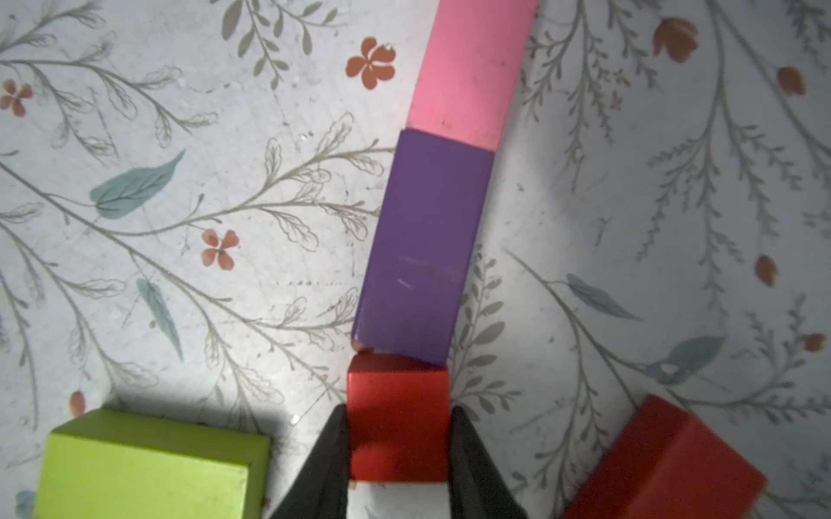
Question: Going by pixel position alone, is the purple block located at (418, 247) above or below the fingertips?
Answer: Above

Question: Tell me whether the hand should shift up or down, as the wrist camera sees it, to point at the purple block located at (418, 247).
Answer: Up

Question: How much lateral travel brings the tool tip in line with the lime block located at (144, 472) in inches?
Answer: Left by 2.9in

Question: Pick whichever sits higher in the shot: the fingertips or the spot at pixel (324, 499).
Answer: The fingertips

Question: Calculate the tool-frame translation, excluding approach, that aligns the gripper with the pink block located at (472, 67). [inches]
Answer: Right by 0.8in / up by 3.7in

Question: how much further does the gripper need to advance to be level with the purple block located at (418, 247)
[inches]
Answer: About 0.5in

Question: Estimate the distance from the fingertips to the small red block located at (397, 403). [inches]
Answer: About 0.6in

